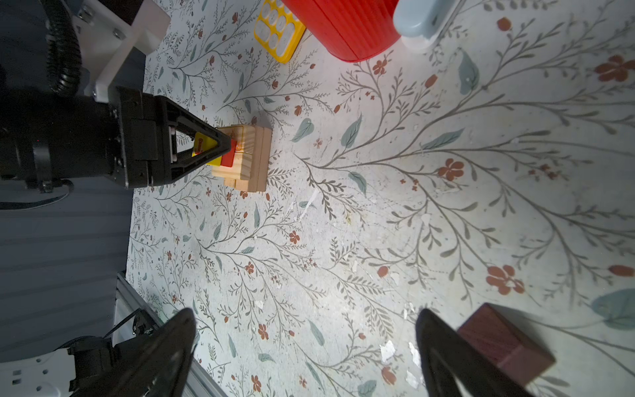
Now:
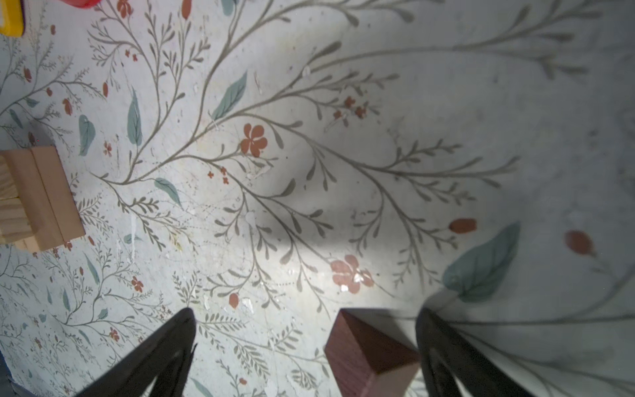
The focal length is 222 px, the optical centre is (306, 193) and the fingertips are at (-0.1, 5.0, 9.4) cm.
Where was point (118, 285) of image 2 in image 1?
[275, 233]
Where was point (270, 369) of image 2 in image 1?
[395, 333]
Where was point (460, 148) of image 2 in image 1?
[632, 218]
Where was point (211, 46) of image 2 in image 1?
[441, 107]
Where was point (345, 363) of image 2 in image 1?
[486, 339]
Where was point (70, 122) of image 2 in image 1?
[294, 119]
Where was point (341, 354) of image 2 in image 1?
[481, 333]
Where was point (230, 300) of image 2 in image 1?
[379, 271]
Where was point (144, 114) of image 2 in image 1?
[362, 131]
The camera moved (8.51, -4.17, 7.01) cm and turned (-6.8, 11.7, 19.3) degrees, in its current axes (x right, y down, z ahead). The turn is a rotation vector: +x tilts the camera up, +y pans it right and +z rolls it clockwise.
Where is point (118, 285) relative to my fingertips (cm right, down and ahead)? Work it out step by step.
Same point in image 1: (275, 233)
Lens distortion: small
Corrected for the turn = (275, 233) rotated by (6.8, -11.7, -19.3) degrees = (240, 224)
Parallax in x = 240 − 118 = 122 px
Pixels from centre = 240 − 306 = -66 px
Depth = (focal length × move right − pixels from centre × move ahead) ÷ parallax = (222 × 8.51 − (-66) × 7.01) ÷ 122 = (1889.22 − (-462.66)) ÷ 122 = 2351.88 ÷ 122 = 19.3 cm
Right of the camera ≈ -16.3 cm
Down from the camera ≈ 7.5 cm
From the fingertips = (right, down, depth) − fingertips = (-16.3, 7.5, 19.3) − (-0.1, 5.0, 9.4) = (-16.2, 2.5, 9.9) cm
Between the fingers? no
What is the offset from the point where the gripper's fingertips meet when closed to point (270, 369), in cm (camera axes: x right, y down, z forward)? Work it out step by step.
Same point in image 1: (395, 333)
Lens distortion: small
Corrected for the turn = (395, 333) rotated by (6.8, -11.7, -19.3) degrees = (374, 266)
Parallax in x = 374 − 270 = 104 px
Pixels from centre = 374 − 306 = 68 px
Depth = (focal length × move right − pixels from centre × move ahead) ÷ parallax = (222 × 8.51 − 68 × 7.01) ÷ 104 = (1889.22 − 476.68) ÷ 104 = 1412.54 ÷ 104 = 13.6 cm
Right of the camera ≈ -2.2 cm
Down from the camera ≈ 10.1 cm
From the fingertips = (right, down, depth) − fingertips = (-2.2, 10.1, 13.6) − (-0.1, 5.0, 9.4) = (-2.1, 5.1, 4.2) cm
Between the fingers? no
